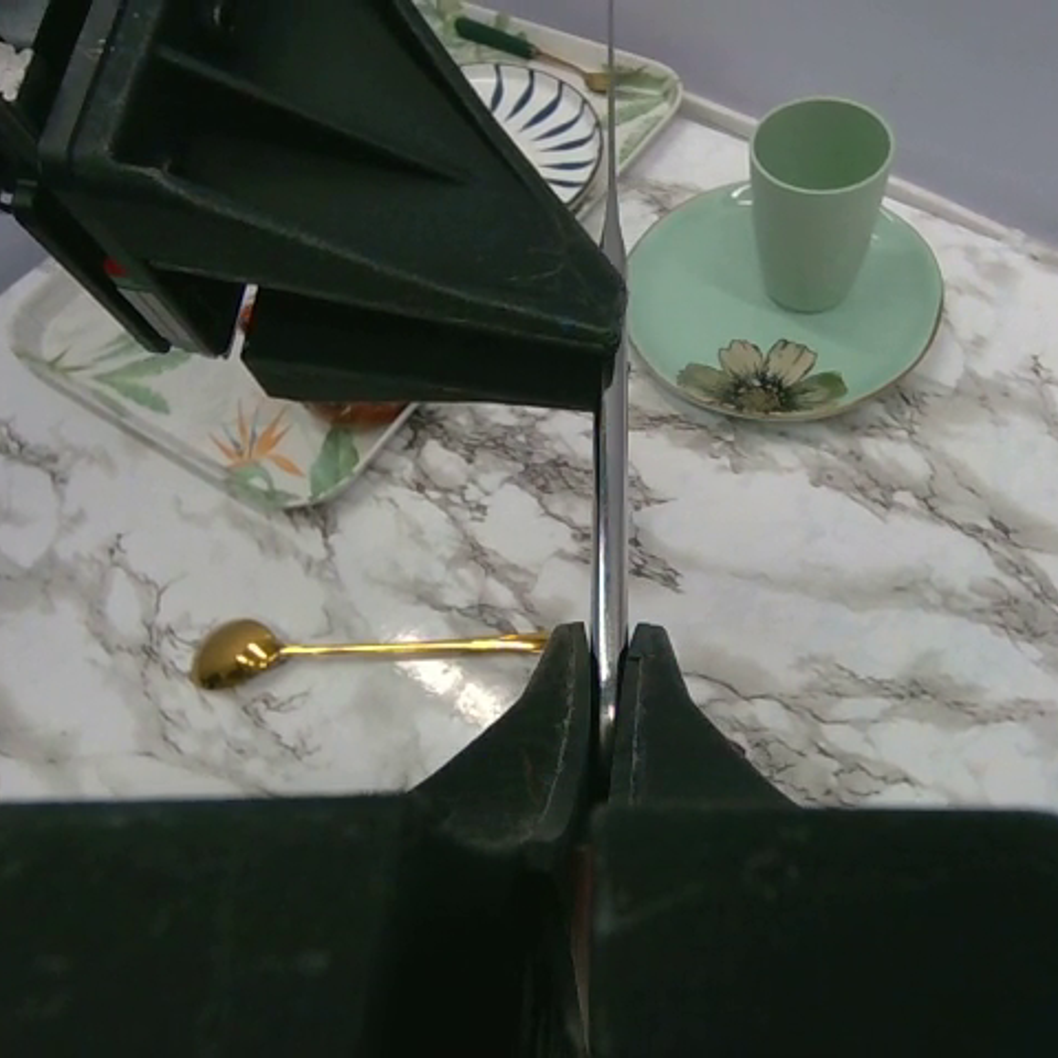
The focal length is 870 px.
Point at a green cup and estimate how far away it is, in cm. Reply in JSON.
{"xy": [818, 155], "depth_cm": 49.2}
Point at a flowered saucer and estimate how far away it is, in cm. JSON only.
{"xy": [746, 358], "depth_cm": 53.1}
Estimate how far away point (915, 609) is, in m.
0.454
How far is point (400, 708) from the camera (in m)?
0.451
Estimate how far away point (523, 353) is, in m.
0.175
